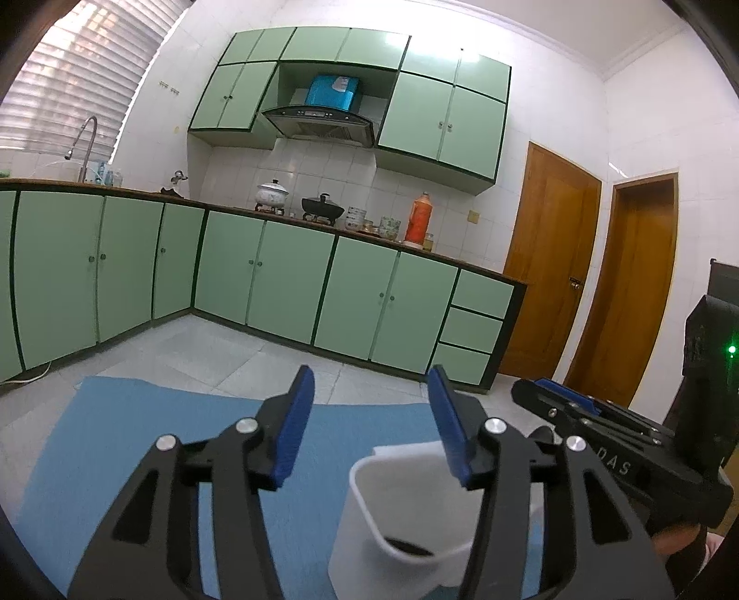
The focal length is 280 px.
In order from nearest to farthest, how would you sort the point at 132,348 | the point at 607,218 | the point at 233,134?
the point at 132,348 → the point at 233,134 → the point at 607,218

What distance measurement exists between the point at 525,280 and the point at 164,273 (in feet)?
8.725

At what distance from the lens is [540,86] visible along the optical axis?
5.837 ft

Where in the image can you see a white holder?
[392,511]

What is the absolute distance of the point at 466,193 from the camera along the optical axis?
204.7cm

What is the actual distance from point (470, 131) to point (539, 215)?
1.005 meters

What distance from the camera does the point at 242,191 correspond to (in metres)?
2.131

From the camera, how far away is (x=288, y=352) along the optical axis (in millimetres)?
1694

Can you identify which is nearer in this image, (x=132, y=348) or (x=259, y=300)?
(x=132, y=348)

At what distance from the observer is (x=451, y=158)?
1579mm

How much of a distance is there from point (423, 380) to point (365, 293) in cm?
66.6

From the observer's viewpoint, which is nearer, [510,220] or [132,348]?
[132,348]

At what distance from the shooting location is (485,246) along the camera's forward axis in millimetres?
2111

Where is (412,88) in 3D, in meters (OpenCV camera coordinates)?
(0.269, -1.444, 1.492)

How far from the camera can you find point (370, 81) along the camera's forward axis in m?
1.677

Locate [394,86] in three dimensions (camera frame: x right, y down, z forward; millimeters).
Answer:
(148, -1460, 1498)

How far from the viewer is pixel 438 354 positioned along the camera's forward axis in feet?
5.619

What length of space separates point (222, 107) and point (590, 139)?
335.1 cm
